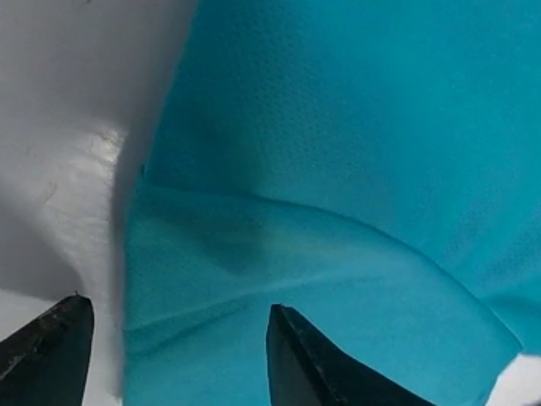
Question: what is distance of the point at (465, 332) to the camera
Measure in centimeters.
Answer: 21.6

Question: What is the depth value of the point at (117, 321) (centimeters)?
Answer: 15.7

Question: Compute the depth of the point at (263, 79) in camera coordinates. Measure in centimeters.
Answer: 12.4

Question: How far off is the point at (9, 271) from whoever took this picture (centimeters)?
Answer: 13.2

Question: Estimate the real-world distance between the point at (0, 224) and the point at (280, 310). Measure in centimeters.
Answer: 6.4

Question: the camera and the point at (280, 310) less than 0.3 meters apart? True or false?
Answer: True

